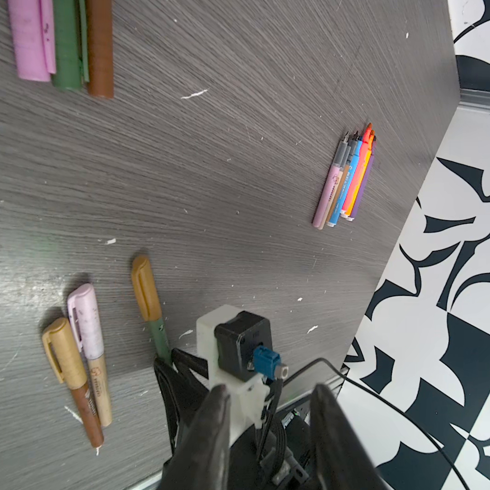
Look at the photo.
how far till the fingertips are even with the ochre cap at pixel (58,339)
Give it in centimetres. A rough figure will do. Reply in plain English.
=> In the pointing direction, the distance still to close between the jaws and the ochre cap at pixel (58,339) is 9 cm.
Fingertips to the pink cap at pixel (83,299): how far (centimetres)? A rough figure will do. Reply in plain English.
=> From the end effector fingertips to the pink cap at pixel (83,299) it is 17 cm.
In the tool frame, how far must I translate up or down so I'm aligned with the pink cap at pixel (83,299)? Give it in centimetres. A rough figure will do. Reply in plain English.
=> For the arm to point straight at the pink cap at pixel (83,299), its up/down shift in the gripper's frame is 5 cm down.
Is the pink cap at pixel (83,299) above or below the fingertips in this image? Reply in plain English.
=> In the image, the pink cap at pixel (83,299) is above the fingertips.
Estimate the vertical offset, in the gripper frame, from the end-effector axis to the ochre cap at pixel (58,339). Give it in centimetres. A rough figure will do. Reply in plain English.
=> The gripper's vertical error to the ochre cap at pixel (58,339), expressed in its own frame, is 7 cm down.
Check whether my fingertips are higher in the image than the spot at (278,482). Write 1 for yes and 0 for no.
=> 1.
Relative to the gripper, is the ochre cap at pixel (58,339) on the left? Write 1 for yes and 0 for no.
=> 1
